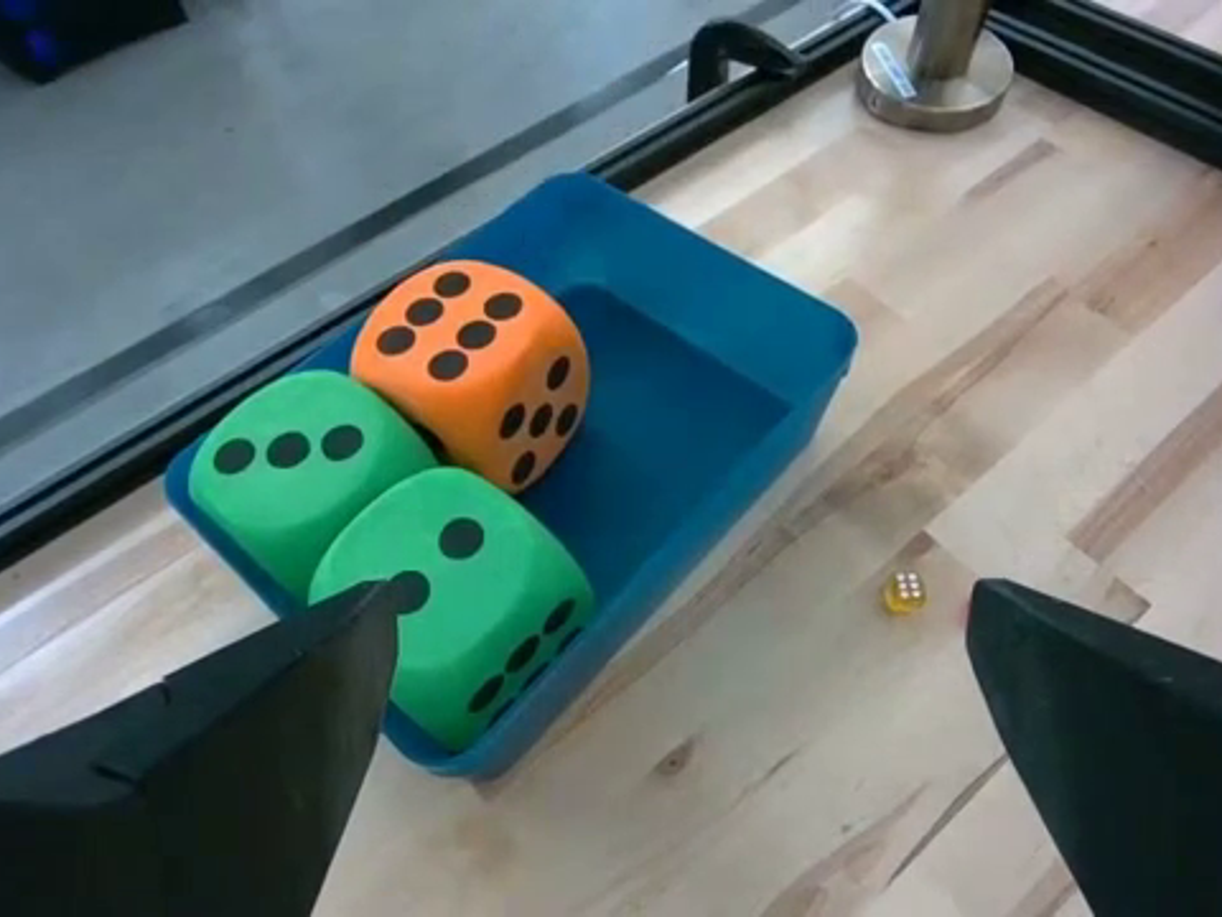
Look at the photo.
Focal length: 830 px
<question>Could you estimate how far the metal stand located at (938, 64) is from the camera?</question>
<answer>About 0.525m.</answer>
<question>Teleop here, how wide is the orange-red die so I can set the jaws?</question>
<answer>About 0.102m.</answer>
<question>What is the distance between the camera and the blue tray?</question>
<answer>About 0.431m.</answer>
